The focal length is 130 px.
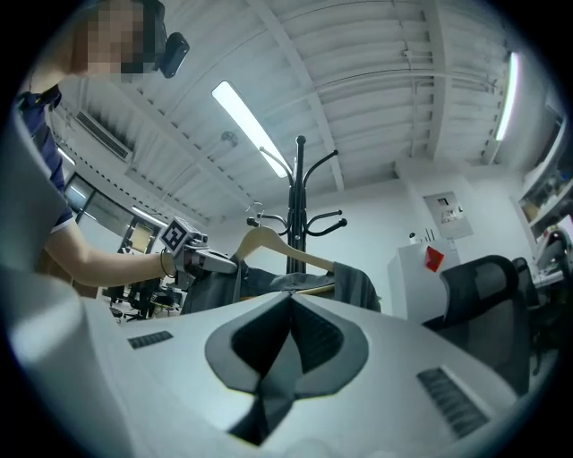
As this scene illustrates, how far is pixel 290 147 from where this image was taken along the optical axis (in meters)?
1.604

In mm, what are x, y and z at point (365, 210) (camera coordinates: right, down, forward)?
(1031, -225, 1642)

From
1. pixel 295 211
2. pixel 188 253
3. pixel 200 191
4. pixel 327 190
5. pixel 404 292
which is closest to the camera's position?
pixel 188 253

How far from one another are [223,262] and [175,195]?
136.20 inches

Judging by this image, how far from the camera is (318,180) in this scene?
2.053 metres

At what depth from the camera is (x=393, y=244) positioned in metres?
1.306

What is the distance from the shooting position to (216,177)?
1899mm

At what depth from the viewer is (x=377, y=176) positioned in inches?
70.93

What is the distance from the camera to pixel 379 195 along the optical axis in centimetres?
164.4

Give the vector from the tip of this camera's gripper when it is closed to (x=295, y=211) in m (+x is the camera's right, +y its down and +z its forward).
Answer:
(0.027, -0.098, 0.272)

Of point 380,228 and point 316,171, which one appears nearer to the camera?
point 380,228

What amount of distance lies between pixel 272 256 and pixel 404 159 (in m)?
2.436

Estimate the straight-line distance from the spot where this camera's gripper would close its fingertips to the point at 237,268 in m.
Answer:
0.198

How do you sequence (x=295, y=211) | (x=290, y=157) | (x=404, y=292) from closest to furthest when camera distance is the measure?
(x=295, y=211), (x=404, y=292), (x=290, y=157)

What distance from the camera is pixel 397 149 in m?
1.404

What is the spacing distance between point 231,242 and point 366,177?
2684 mm

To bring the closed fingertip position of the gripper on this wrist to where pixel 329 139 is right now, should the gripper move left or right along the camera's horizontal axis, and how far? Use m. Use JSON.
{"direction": "right", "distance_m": 0.469}

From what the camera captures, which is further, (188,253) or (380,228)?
(380,228)

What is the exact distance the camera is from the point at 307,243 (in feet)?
5.906

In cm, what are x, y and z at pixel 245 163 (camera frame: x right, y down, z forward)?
(-63.5, -97.0, 187.1)

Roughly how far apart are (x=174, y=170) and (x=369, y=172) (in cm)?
332.4

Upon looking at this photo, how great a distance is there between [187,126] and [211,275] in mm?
2099

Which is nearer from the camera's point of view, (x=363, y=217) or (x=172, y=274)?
(x=172, y=274)

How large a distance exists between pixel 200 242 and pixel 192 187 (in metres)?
2.809

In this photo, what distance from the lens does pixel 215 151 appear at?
167.0 cm

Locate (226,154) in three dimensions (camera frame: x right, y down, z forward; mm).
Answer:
(-885, -1065, 1722)

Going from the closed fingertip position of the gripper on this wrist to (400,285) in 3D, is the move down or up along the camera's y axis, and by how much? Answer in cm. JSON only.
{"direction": "down", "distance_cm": 38.5}
